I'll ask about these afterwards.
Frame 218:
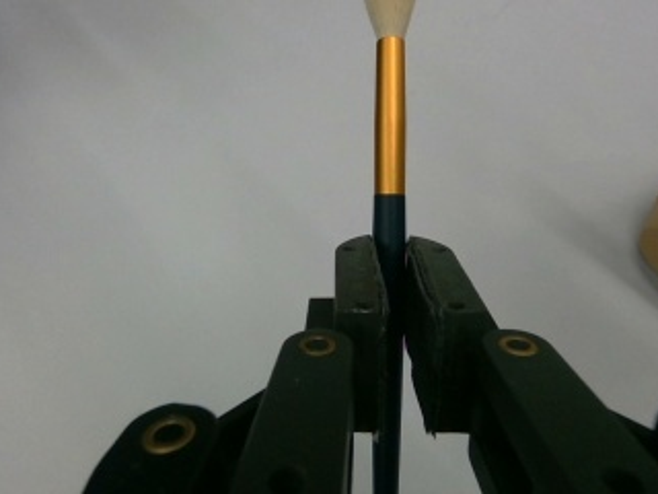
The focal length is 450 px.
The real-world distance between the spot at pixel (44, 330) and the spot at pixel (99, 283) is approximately 3.1 cm.
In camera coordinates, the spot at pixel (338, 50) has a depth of 27.2 cm.
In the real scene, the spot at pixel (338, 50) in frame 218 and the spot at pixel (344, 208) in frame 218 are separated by 11.1 cm, point to point.
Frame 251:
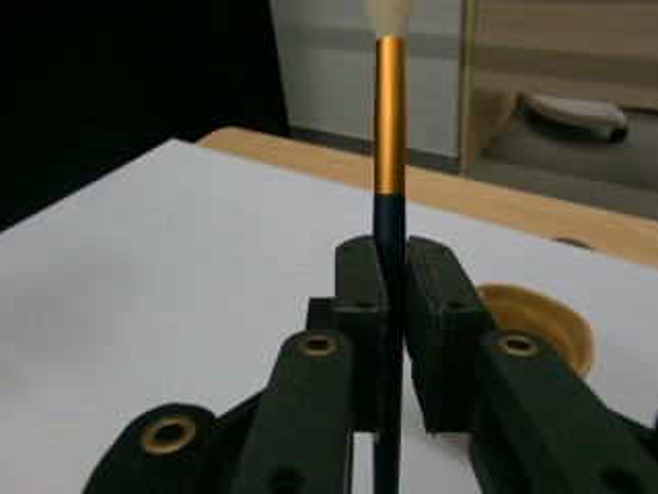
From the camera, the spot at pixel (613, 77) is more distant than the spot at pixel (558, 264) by 82.6 cm.
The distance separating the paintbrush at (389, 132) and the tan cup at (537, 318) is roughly 19.8 cm.
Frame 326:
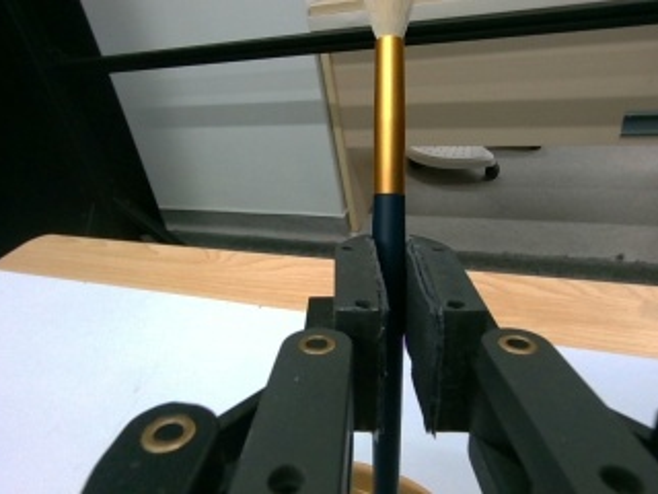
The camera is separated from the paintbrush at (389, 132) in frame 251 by 9.7 cm.
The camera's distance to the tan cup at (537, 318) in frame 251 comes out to 25.0 cm.
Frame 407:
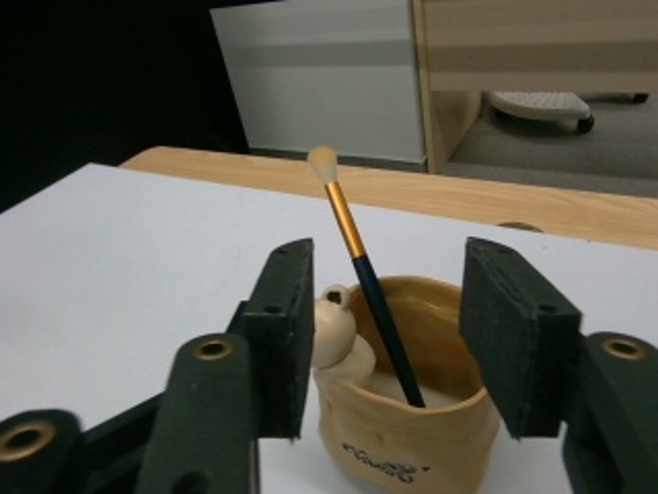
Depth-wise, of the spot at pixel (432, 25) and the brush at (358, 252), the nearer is the brush at (358, 252).
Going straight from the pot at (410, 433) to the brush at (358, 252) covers 7.7 cm.
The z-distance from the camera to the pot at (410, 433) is 15.6 cm.
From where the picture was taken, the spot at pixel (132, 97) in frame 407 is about 142.8 cm away.
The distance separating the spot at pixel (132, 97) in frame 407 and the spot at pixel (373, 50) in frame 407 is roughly 77.2 cm.
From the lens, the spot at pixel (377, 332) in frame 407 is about 20.9 cm away.
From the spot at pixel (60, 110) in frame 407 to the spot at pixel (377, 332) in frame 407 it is 134.0 cm.
